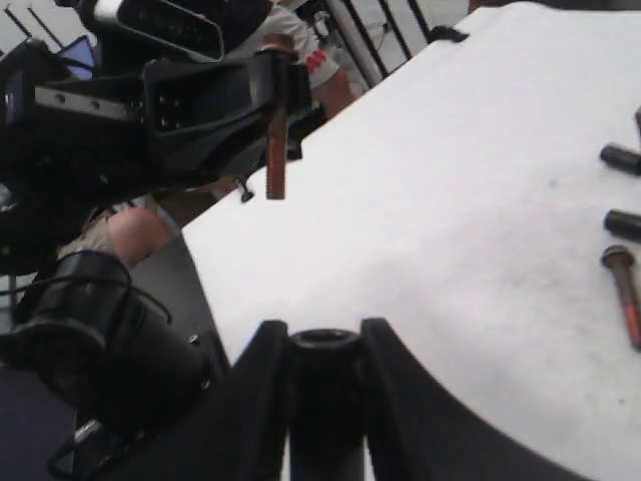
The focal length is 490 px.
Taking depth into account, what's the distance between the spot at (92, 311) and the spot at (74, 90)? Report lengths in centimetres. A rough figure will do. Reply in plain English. Straight-line distance, the spot at (92, 311) to the spot at (74, 90): 20 centimeters.
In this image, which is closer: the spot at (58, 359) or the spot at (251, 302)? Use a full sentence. The nearer to the camera, of the spot at (58, 359) and the spot at (251, 302), is the spot at (58, 359).
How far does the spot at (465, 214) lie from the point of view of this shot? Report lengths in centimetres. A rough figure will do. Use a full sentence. The spot at (465, 214) lies at roughly 46 centimeters from the camera.
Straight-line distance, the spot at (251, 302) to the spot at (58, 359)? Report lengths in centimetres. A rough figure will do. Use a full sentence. Measured in 3D, the distance from the spot at (251, 302) to the spot at (58, 359) is 20 centimeters.
